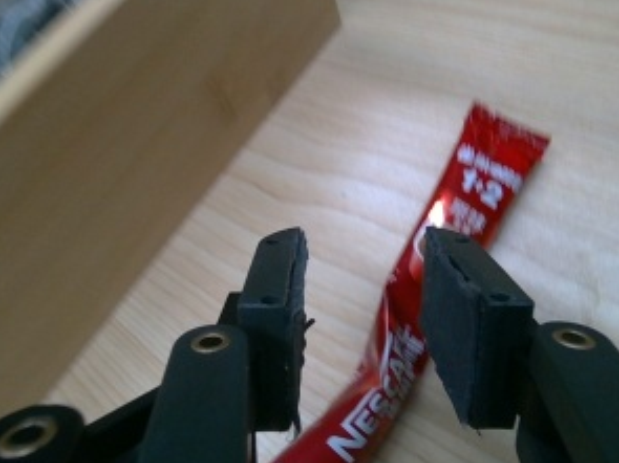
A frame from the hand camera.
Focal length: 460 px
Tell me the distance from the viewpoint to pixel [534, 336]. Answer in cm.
Around 7cm.
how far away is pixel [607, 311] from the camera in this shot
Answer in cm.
Around 12cm.
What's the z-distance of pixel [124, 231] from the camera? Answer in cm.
Around 16cm.
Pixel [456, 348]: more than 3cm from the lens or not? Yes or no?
Yes.
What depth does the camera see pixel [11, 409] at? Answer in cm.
Around 15cm.
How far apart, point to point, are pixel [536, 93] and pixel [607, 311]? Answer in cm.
Around 8cm.
